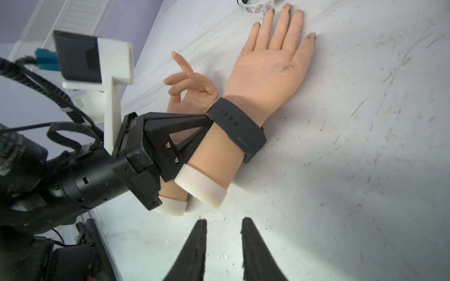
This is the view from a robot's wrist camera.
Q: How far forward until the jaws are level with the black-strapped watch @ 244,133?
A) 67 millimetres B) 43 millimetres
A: A
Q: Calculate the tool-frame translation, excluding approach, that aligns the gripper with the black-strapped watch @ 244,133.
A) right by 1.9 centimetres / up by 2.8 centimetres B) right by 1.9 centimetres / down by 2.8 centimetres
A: A
